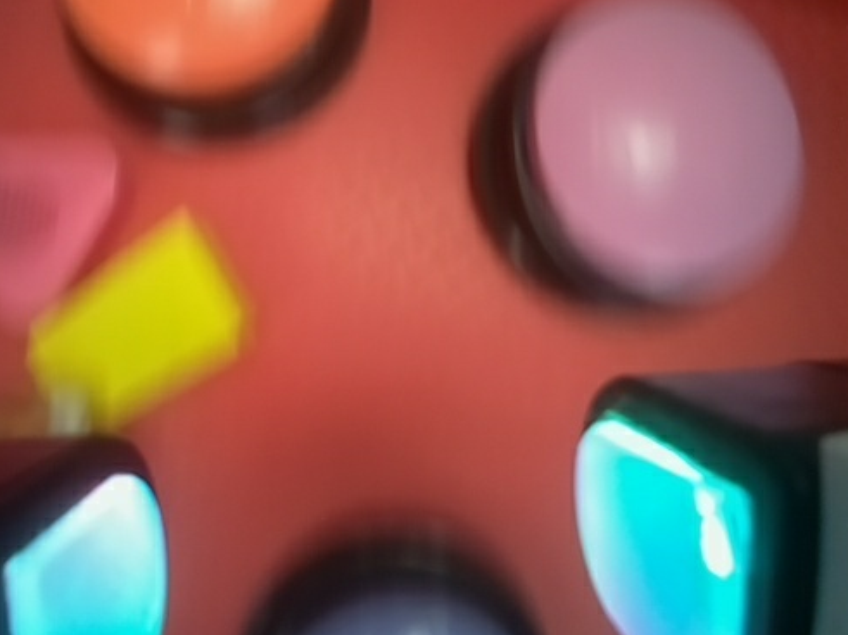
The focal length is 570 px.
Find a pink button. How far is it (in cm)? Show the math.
Location: (662, 144)
Edges: (516, 161), (799, 126)
Span in the image = sqrt((799 - 516)^2 + (161 - 126)^2) = 285 px
Physical span: about 7.7 cm
Depth = focal length * physical span / span in the image = 570 * 7.7 / 285 = 15.4 cm
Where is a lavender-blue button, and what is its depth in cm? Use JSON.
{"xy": [396, 627], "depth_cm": 13.0}
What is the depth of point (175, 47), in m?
0.139
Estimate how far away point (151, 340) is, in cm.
15.5
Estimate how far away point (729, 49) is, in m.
0.145
